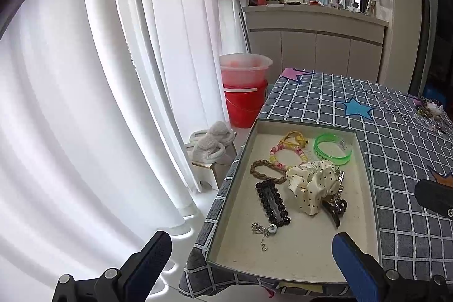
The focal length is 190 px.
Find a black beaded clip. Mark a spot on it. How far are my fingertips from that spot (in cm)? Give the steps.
Where the fingertips would meet: pixel (250, 227), depth ≈ 13.1 cm
Black beaded clip: pixel (270, 198), depth ≈ 28.3 cm
Forward = object depth - fingertip depth = 28.3 - 13.1 = 15.2 cm
Right of the fingertips ≈ 2.9 cm
Down from the fingertips ≈ -0.4 cm
Straight-line distance = sqrt(forward^2 + right^2 + down^2) = sqrt(15.2^2 + 2.9^2 + (-0.4)^2) = 15.5 cm
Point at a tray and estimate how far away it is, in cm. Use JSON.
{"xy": [298, 255], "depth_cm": 23.0}
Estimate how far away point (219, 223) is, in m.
0.239
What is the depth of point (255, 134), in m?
0.384
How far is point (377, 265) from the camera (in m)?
0.069
